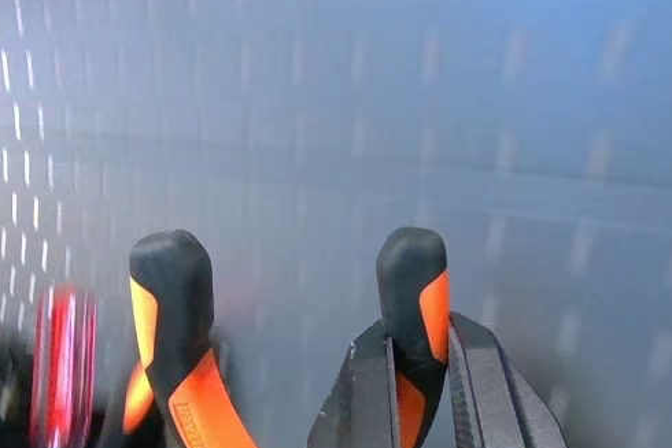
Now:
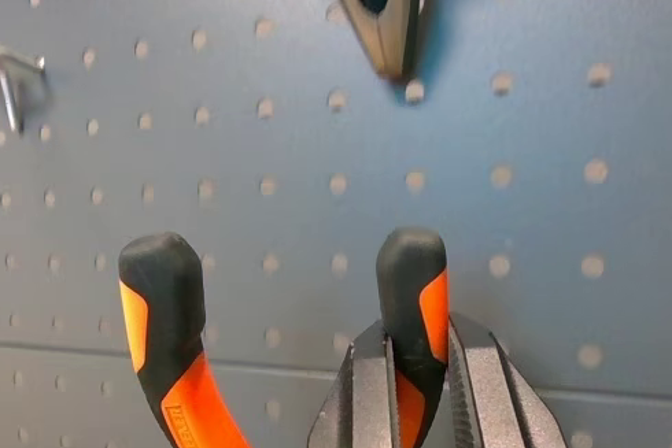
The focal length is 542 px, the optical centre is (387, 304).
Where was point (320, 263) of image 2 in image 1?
[411, 66]
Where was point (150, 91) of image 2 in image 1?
out of view
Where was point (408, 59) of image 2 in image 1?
out of view
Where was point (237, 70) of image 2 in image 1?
out of view
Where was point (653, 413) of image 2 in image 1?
out of view
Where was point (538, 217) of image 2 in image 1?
out of view
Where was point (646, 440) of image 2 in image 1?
out of view
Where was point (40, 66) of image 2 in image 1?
out of view
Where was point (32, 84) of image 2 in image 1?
out of view
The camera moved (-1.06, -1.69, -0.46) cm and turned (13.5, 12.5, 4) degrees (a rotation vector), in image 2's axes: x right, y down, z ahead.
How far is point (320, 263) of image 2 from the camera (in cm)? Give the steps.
Same point in image 1: (411, 66)
Lens distortion: small
With the camera's turn undone = (411, 66) rotated by (-13.5, -12.5, -4) degrees = (282, 207)
Parallax in y = 207 - 263 = -56 px
Pixels from centre = 207 - 304 = -97 px
Depth = (focal length · move down - pixels from centre · move ahead) / parallax = (542 · (-1.69) - (-97) · (-0.46)) / (-56) = (-915.98 - 44.62) / (-56) = -960.6 / (-56) = 17.2 cm
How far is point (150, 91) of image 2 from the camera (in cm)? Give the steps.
Same point in image 1: out of view, so can't triangulate
Depth by eye ≈ 18.0 cm
